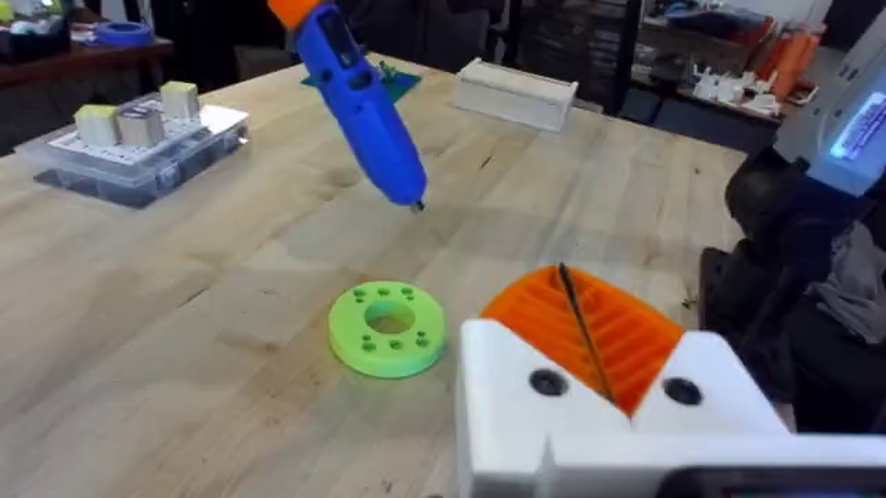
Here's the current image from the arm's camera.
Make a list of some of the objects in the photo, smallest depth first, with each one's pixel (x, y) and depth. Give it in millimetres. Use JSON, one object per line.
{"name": "green ring", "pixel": [360, 347], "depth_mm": 349}
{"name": "clear plastic case", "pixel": [128, 176], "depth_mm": 470}
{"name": "small wooden block", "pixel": [96, 125], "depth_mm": 481}
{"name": "small wooden block", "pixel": [139, 126], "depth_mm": 489}
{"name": "small wooden block", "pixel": [180, 100], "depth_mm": 560}
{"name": "white wooden box", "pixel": [544, 103], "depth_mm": 796}
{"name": "blue tape roll", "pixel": [107, 33], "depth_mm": 1234}

